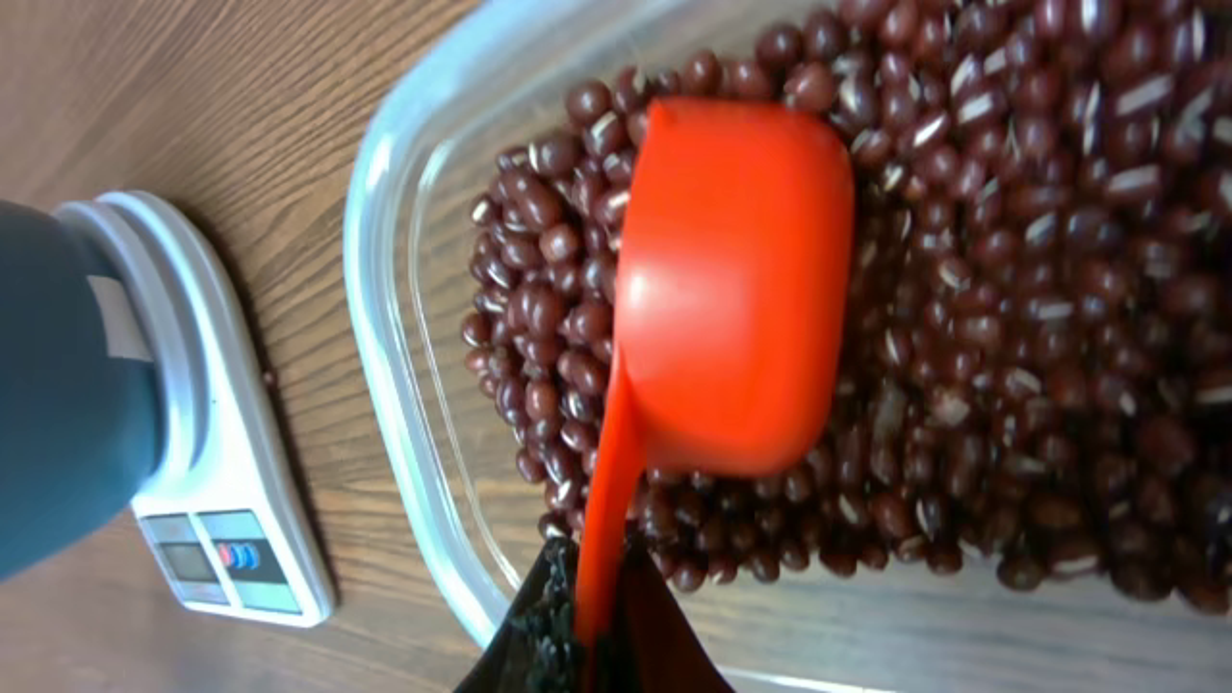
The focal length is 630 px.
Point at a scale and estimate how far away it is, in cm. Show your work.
Location: (216, 503)
Endpoints: (117, 193), (255, 618)
Size in pixels = √((255 − 117)² + (618 − 193)²) = 447 px
Real size ≈ 21.3 cm
Distance from the camera = focal length × real size ÷ size in pixels = 630 × 21.3 ÷ 447 = 30.0 cm
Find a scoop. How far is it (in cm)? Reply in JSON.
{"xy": [742, 199], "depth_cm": 7.9}
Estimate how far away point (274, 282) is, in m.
0.27
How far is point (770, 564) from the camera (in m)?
0.10
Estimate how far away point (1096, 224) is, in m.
0.08
